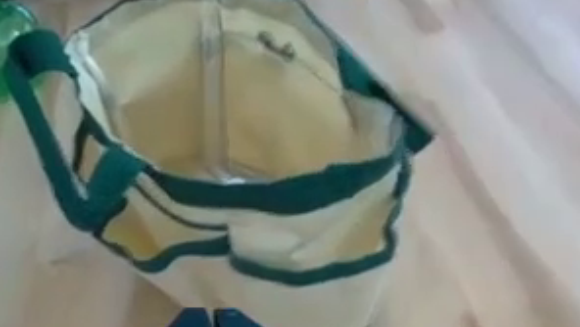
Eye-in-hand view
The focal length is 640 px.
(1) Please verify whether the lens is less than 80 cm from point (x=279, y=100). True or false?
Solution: true
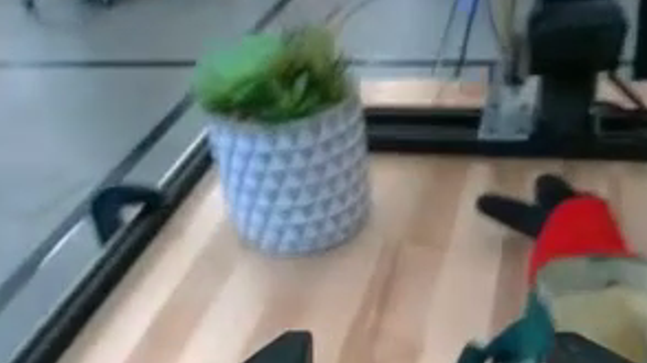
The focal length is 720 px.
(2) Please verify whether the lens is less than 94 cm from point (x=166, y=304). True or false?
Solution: true
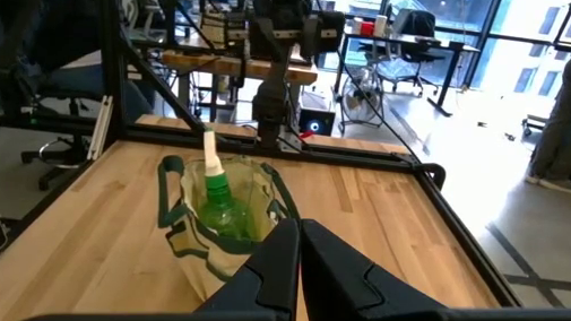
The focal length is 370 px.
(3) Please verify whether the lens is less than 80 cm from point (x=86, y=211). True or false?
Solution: true
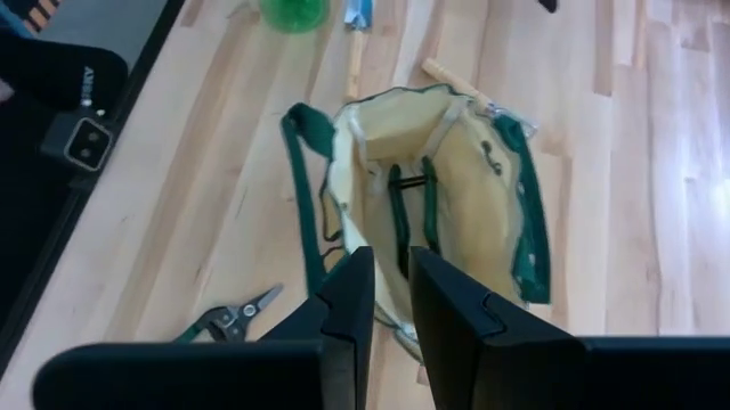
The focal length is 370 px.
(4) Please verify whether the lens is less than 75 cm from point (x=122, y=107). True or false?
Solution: true
